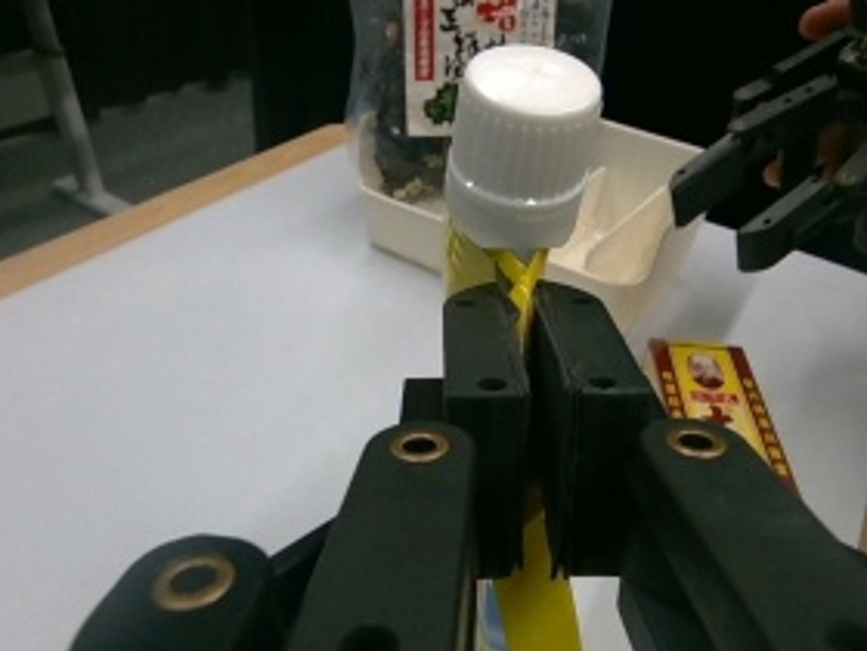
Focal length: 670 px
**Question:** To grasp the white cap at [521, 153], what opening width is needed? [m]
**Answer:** Approximately 0.022 m.

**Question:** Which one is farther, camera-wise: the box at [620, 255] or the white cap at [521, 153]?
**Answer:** Probably the box.

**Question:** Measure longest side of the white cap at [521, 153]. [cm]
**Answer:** 3.2 cm end to end.

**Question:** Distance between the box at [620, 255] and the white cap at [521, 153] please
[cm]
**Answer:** That's roughly 36.5 cm.

